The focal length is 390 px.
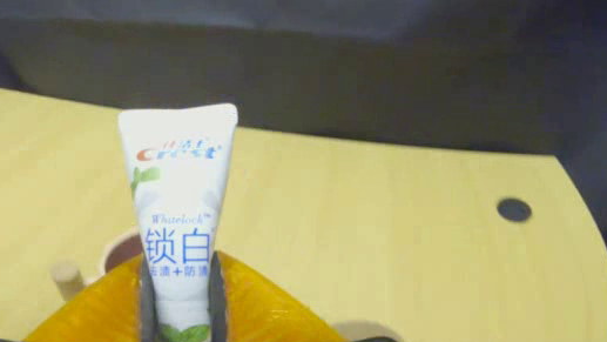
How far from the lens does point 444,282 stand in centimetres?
34.0

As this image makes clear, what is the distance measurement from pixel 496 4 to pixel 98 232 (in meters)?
0.550

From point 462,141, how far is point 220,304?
50.1 centimetres

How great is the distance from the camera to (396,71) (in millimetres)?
476

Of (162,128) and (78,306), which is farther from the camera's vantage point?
(162,128)

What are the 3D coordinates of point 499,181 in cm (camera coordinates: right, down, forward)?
(27.8, 3.2, 47.8)

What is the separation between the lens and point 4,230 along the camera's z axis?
0.323m

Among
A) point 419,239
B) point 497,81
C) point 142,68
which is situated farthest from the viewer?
point 142,68

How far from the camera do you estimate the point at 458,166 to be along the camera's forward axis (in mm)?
503

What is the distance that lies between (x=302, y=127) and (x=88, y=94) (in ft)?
1.268

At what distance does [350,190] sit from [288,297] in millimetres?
336

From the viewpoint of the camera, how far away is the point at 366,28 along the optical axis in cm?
44.6

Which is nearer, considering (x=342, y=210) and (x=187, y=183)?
(x=187, y=183)

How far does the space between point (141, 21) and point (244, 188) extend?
0.323m

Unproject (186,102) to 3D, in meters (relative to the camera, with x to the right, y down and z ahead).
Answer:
(-0.182, -0.119, 0.558)

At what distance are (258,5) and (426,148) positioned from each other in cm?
33.0

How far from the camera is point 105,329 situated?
88mm

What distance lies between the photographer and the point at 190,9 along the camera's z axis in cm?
46.3

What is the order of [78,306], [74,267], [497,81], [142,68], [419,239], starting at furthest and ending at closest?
[142,68] > [497,81] > [419,239] > [74,267] > [78,306]

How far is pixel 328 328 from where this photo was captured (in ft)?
0.339

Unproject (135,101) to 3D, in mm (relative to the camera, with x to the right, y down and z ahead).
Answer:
(-277, -127, 571)

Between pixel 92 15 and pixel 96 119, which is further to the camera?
pixel 96 119

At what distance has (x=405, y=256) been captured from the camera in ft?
1.210
